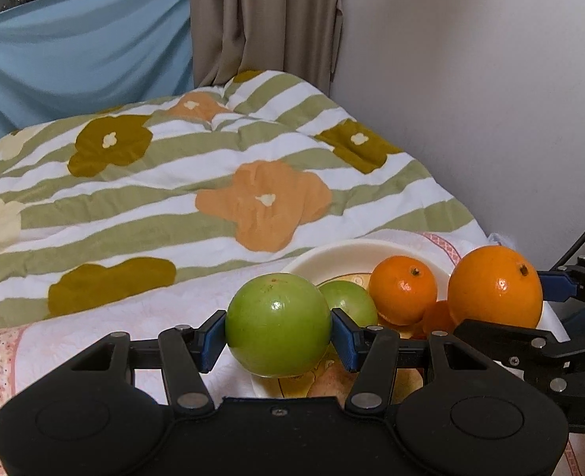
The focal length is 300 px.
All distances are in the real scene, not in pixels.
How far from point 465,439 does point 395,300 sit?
0.560 ft

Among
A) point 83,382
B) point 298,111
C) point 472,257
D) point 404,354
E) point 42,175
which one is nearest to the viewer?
point 83,382

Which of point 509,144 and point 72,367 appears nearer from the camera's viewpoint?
point 72,367

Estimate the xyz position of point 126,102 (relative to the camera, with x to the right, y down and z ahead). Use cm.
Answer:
(-71.6, -60.3, 104.4)

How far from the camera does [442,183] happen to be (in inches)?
36.15

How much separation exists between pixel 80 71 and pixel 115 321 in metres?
1.232

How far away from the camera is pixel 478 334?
0.109 meters

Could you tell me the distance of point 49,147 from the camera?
0.622 meters

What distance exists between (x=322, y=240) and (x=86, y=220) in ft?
1.610

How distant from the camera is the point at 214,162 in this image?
638 millimetres

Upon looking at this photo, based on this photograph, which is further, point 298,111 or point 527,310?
point 298,111

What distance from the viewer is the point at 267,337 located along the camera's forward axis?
11.8cm

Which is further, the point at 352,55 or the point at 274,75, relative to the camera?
the point at 352,55

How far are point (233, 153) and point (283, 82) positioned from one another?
41.5cm

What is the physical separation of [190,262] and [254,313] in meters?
0.383

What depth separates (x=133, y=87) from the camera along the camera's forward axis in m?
1.021

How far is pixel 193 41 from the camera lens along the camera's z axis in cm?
90.1

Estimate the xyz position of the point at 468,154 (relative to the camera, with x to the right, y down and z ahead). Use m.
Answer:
(0.555, -0.266, 0.780)

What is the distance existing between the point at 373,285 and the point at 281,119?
787 mm

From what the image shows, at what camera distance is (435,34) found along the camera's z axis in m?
0.697

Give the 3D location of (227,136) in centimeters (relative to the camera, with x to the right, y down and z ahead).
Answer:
(-15.8, -25.1, 68.7)

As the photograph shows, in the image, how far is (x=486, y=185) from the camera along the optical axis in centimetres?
75.7

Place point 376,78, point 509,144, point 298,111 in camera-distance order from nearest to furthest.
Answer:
point 509,144 < point 298,111 < point 376,78
